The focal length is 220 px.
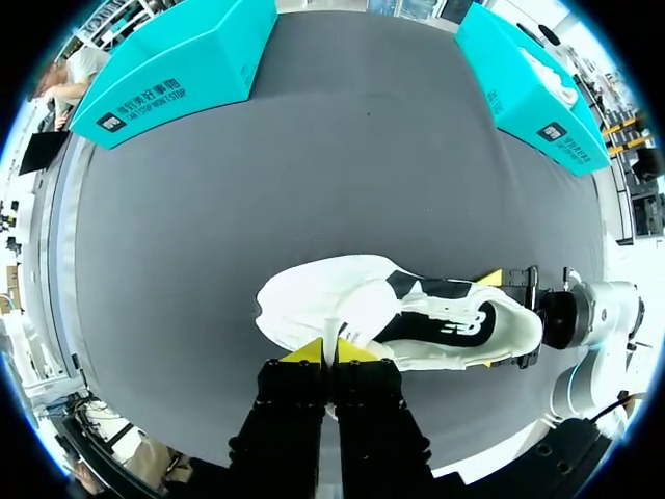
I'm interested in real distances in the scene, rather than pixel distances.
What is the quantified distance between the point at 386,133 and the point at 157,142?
0.36 m

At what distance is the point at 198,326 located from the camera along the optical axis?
0.24 meters

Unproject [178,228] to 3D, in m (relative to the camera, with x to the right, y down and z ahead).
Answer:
(-0.205, -0.036, 0.242)

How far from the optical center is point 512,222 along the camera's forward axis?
9.68 inches

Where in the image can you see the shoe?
(415, 312)

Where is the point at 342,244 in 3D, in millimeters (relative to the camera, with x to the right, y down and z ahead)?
(13, -11, 243)

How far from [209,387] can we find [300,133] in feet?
1.22

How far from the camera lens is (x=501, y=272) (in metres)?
0.21

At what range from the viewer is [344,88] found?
9.66 inches

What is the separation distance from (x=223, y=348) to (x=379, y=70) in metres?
0.46

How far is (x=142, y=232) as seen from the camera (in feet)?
0.79

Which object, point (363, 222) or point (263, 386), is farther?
point (363, 222)

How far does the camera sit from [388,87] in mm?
246

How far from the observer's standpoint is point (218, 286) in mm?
242

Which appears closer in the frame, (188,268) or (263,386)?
(263,386)

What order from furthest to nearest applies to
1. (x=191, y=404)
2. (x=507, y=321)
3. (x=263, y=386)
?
(x=191, y=404) → (x=507, y=321) → (x=263, y=386)

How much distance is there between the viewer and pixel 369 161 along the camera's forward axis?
0.803 ft

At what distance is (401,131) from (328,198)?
13.6 cm
